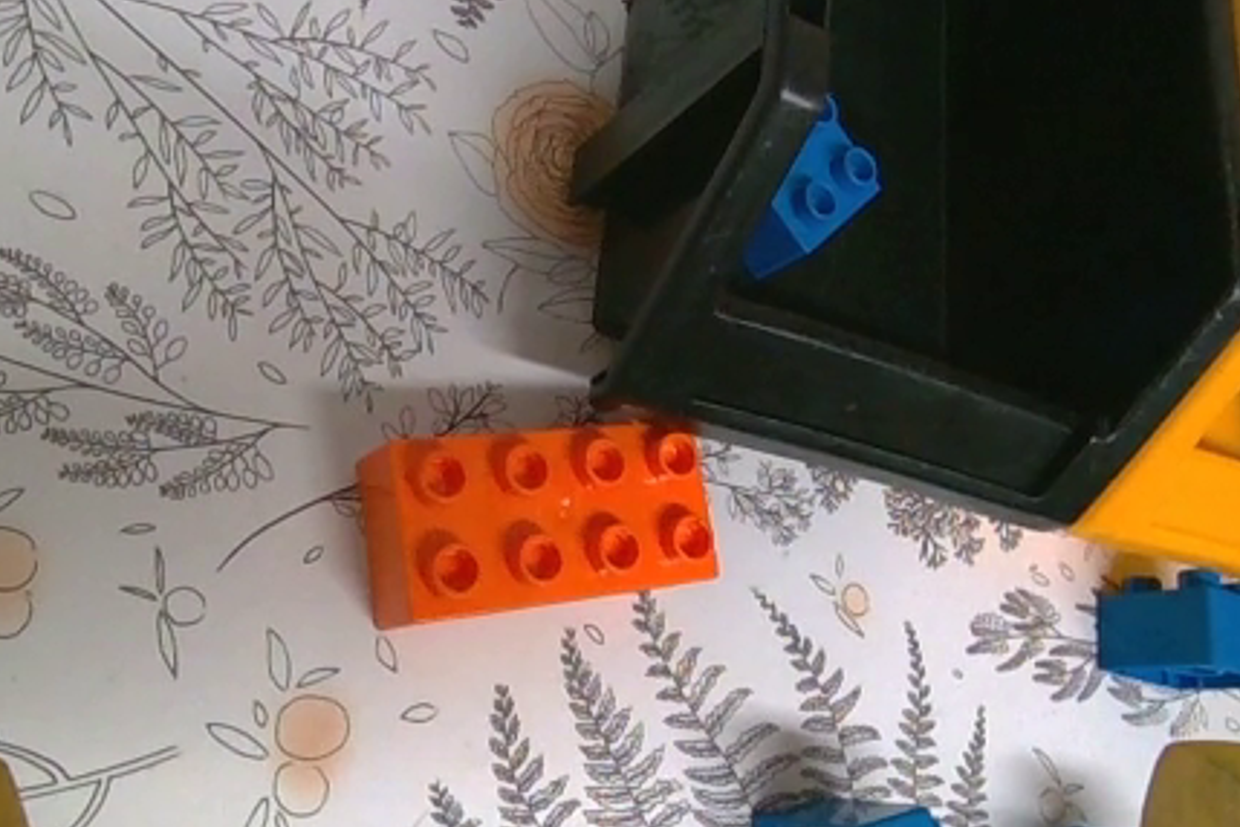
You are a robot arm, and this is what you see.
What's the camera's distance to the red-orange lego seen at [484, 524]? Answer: approximately 19.7 centimetres
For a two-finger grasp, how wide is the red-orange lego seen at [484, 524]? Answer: approximately 3.0 centimetres
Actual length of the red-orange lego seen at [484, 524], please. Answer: approximately 6.5 centimetres
